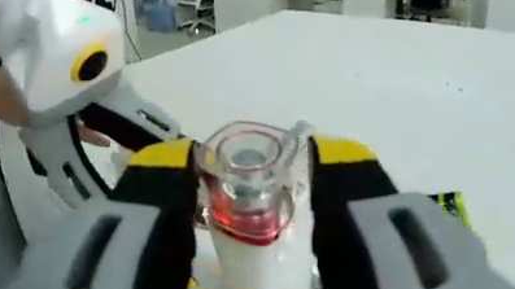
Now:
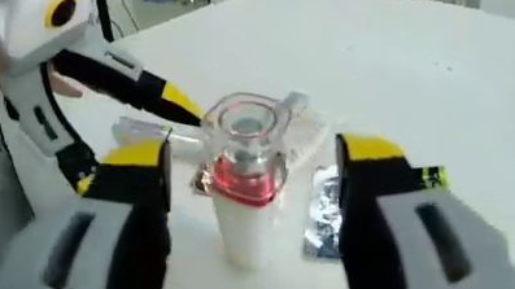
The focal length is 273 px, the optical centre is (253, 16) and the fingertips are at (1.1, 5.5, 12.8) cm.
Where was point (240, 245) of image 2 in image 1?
[243, 280]
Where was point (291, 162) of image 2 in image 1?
[297, 195]
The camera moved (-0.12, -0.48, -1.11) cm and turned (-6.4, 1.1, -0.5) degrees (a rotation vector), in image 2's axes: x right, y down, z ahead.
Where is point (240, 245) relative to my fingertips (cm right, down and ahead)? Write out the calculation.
Same point in image 1: (243, 280)
Lens distortion: too large to triangulate
Depth ≈ 13.3 cm
Right of the camera ≈ -0.8 cm
Down from the camera ≈ 15.1 cm
Offset = (right, down, depth) - fingertips = (-0.8, 15.1, 13.3) - (1.1, 5.5, 12.8) = (-1.9, 9.6, 0.5) cm
Is that point where the fingertips would close? no
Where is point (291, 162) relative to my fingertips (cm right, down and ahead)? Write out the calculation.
Same point in image 1: (297, 195)
Lens distortion: too large to triangulate
Depth ≈ 24.5 cm
Right of the camera ≈ 3.8 cm
Down from the camera ≈ 14.7 cm
Offset = (right, down, depth) - fingertips = (3.8, 14.7, 24.5) - (1.1, 5.5, 12.8) = (2.7, 9.2, 11.7) cm
Is that point where the fingertips would close? no
